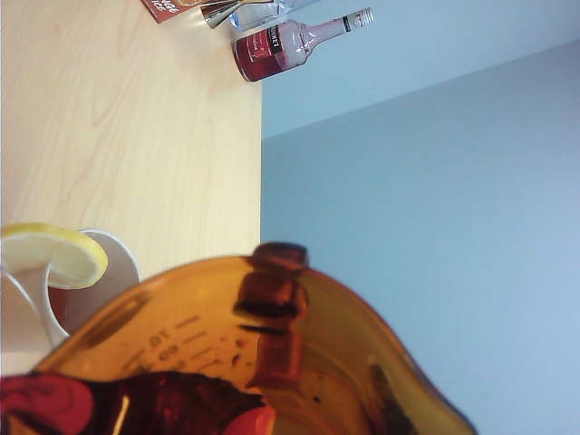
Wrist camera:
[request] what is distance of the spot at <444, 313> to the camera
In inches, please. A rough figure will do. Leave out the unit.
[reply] 62
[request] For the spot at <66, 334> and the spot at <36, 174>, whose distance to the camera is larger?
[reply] spot at <36, 174>
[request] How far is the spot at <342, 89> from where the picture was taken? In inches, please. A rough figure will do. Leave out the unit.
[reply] 86
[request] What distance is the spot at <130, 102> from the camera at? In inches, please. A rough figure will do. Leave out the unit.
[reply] 19
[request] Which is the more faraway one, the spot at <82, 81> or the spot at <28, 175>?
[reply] spot at <82, 81>
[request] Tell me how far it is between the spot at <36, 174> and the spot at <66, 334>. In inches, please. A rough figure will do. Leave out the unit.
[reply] 7
